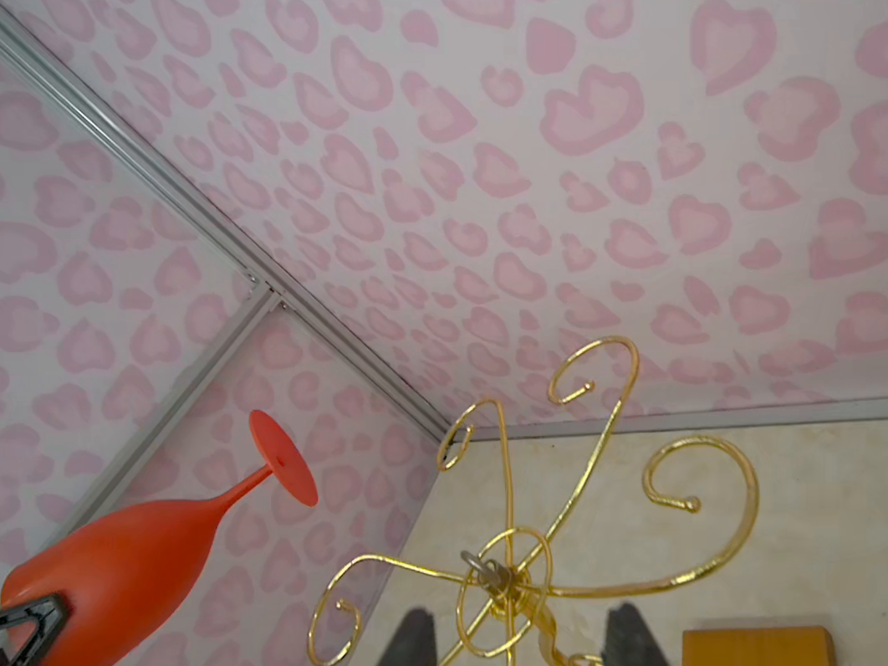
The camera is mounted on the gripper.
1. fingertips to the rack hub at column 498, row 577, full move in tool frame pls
0.4cm left, 12.6cm down and 11.7cm forward
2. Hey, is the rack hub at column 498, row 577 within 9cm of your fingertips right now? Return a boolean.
false
